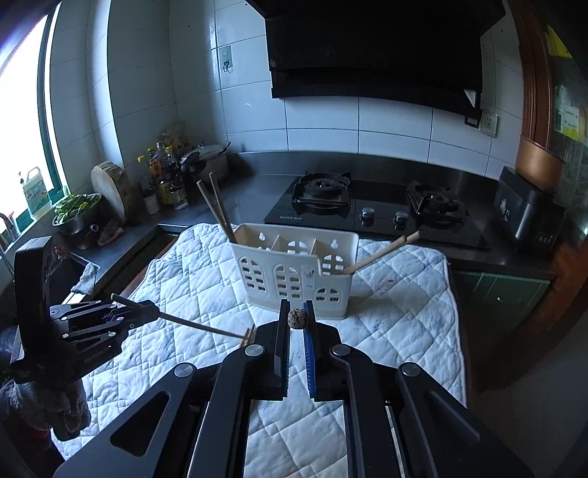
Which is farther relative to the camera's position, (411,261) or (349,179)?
(349,179)

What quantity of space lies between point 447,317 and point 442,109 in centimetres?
79.7

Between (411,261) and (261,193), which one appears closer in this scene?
(411,261)

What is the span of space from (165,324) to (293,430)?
0.311 metres

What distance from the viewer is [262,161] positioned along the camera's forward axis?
104.7 centimetres

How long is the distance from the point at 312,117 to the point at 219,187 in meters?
0.530

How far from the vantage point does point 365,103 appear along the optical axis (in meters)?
0.772

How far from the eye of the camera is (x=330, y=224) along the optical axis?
0.671m

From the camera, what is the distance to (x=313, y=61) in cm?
64.6

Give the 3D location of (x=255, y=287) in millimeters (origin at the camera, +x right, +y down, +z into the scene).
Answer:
(-64, 64, 384)

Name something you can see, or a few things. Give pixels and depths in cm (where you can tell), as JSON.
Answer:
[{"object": "window", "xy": [26, 121]}, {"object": "range hood", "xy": [371, 48]}, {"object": "steel counter", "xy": [265, 183], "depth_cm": 97.8}, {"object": "wall tiles", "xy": [154, 74]}]

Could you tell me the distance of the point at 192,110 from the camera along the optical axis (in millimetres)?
976

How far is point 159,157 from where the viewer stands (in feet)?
2.576

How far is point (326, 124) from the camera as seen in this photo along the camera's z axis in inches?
34.75

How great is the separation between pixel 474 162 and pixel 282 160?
3.075 feet

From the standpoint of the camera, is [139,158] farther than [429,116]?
Yes

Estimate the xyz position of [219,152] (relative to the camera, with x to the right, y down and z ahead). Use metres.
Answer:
(-0.344, -0.461, 0.952)

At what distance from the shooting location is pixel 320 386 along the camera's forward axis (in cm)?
6.6
